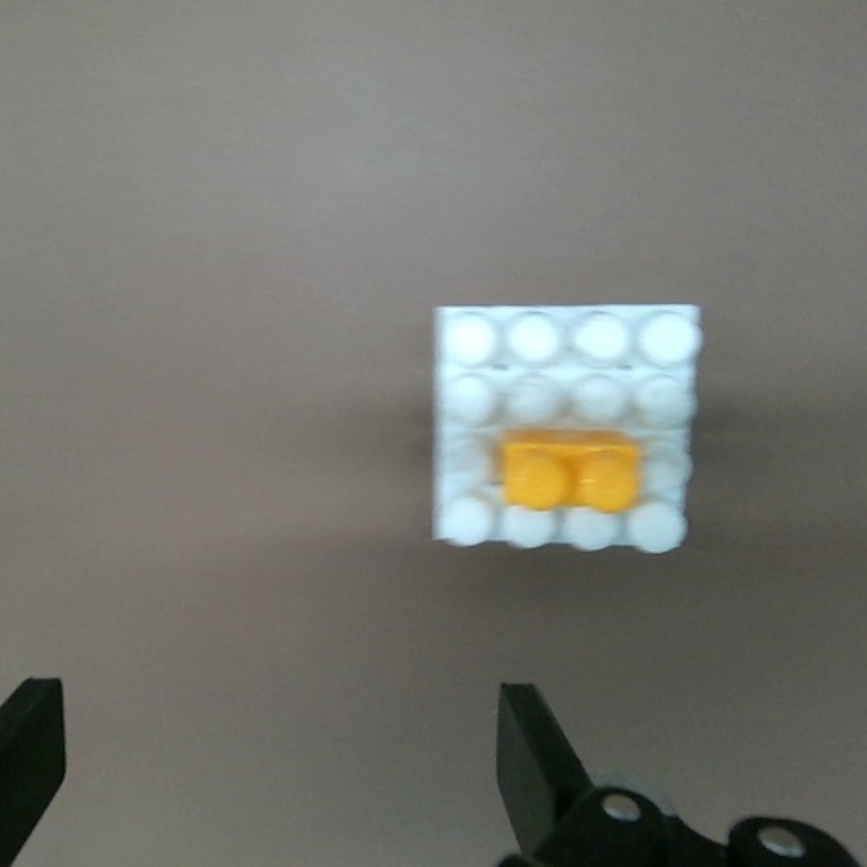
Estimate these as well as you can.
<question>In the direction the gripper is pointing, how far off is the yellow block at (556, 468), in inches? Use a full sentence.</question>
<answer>The remaining forward travel before the fingers are even with the yellow block at (556, 468) is 7.1 in.</answer>
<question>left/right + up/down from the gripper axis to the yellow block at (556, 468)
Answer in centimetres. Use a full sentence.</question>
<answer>In the gripper's frame, pointing the fingers straight at the yellow block at (556, 468) calls for a shift of 11.4 cm right and 2.4 cm up.</answer>
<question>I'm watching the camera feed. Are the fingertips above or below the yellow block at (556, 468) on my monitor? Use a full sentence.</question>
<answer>In the image, the fingertips are below the yellow block at (556, 468).</answer>
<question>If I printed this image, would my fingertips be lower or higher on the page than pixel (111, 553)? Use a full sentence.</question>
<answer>The fingertips are lower in the image.</answer>
